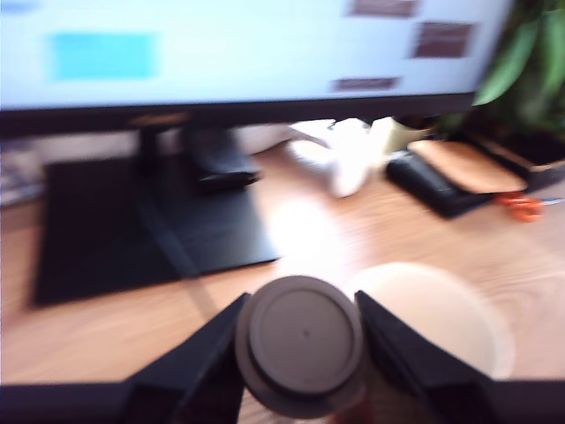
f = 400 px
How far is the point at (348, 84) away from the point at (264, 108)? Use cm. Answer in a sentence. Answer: I get 6.8 cm.
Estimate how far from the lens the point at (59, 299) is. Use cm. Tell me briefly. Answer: Estimated at 29.1 cm.
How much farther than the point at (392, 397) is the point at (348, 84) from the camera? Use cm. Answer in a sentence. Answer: The point at (348, 84) is farther by 21.4 cm.
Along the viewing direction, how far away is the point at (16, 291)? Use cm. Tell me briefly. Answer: Roughly 29.7 cm.
